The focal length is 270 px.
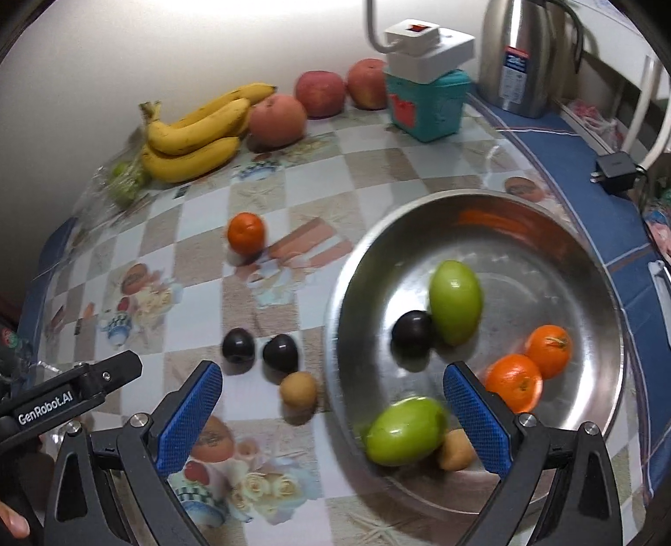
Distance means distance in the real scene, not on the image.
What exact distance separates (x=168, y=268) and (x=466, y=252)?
0.943ft

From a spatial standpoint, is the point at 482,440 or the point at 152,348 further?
the point at 152,348

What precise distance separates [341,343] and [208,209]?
0.729ft

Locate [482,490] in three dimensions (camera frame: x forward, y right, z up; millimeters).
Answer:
(105, 93, -133)

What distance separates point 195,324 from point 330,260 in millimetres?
131

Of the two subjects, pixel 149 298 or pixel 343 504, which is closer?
pixel 343 504

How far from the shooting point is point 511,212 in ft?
0.603

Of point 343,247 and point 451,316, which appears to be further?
point 343,247

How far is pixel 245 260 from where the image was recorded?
232 millimetres

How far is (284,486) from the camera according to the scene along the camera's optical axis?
13.7 cm

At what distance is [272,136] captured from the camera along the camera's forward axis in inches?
11.33

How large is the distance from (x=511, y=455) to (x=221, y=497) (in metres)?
0.197

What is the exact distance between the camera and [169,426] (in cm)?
5.9

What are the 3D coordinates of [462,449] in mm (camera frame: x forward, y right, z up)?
(116, 74, -99)

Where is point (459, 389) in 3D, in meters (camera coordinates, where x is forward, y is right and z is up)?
(0.090, 0.049, -0.045)

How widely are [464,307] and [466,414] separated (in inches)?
3.07

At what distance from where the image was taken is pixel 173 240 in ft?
0.863

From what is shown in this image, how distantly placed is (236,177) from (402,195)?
194 mm

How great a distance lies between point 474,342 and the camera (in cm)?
16.7

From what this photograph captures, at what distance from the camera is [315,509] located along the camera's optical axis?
0.126m

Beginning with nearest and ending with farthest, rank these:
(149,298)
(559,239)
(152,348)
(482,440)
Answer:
(482,440)
(559,239)
(152,348)
(149,298)

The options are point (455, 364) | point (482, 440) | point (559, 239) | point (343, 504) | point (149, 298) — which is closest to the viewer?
point (482, 440)

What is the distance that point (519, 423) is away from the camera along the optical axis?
0.059 m
